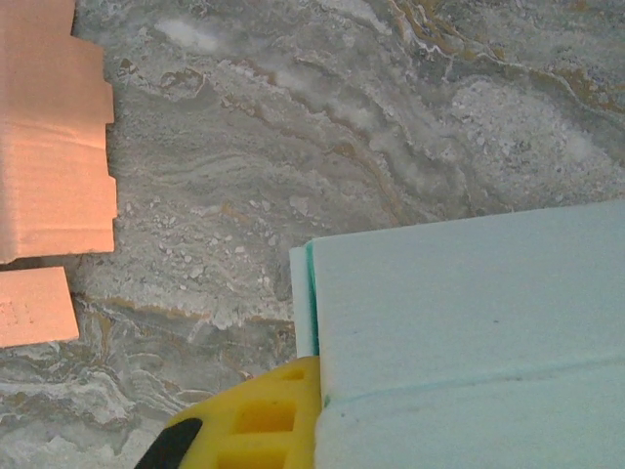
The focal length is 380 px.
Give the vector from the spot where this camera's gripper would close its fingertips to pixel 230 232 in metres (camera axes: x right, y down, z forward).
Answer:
(-0.042, -0.036, 0.087)

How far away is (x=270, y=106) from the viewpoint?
0.187 meters

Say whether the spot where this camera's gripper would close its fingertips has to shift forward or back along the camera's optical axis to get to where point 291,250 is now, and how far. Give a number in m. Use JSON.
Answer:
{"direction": "forward", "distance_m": 0.078}

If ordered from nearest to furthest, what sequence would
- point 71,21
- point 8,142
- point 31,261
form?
point 8,142, point 31,261, point 71,21

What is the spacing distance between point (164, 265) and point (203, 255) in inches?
0.74

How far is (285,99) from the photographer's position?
0.613 ft

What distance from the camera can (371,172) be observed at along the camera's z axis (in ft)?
0.599

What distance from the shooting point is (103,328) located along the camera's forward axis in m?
0.175

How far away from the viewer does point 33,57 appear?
15.5 centimetres

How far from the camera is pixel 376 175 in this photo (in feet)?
0.599

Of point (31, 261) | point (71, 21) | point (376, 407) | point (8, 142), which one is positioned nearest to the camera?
point (376, 407)

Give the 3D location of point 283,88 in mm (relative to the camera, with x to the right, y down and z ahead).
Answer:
(-16, -72, 188)

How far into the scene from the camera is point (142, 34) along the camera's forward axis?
0.627ft

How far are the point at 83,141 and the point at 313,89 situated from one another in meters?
0.108

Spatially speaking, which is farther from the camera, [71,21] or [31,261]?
[71,21]

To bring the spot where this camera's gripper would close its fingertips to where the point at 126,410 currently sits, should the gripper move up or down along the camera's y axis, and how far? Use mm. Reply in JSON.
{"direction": "down", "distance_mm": 44}

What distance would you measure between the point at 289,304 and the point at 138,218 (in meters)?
0.082

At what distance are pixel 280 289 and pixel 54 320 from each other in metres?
0.103

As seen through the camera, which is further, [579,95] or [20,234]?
[579,95]

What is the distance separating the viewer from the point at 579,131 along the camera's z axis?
0.184 meters

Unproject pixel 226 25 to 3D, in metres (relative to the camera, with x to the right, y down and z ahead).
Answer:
(-0.046, -0.105, 0.191)

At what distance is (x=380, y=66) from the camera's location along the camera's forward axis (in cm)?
18.8

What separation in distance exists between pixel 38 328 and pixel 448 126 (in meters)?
0.213

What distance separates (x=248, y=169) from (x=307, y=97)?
0.046 m

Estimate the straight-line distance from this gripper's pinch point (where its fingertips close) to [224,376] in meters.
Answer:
0.095

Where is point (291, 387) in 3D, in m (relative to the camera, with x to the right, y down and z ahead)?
(-0.005, 0.030, 0.074)
